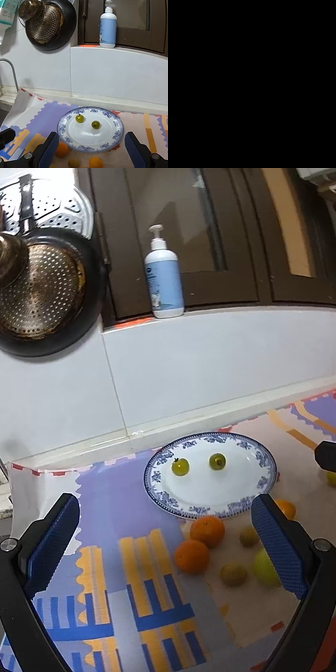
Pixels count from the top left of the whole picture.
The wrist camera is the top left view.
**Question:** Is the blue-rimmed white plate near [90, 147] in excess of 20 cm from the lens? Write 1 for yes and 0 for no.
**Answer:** 1

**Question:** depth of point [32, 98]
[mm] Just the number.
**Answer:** 490

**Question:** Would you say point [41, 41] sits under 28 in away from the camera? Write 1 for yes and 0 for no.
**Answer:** 1

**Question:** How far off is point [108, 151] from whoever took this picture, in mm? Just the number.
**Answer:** 263

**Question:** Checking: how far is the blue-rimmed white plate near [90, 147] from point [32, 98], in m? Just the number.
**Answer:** 0.356

